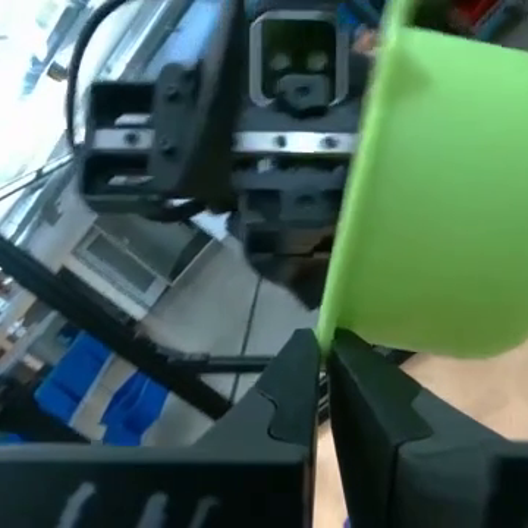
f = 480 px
Estimate the sideways and vertical offset of the green cup from the gripper's line of sight. (Unit: meters) Just the number. Positive means right and down.
+0.036, -0.038
How far ahead of the fingertips is the green cup, measured along the gripper's pointing direction? (Unit: meters) Just the number.
0.009
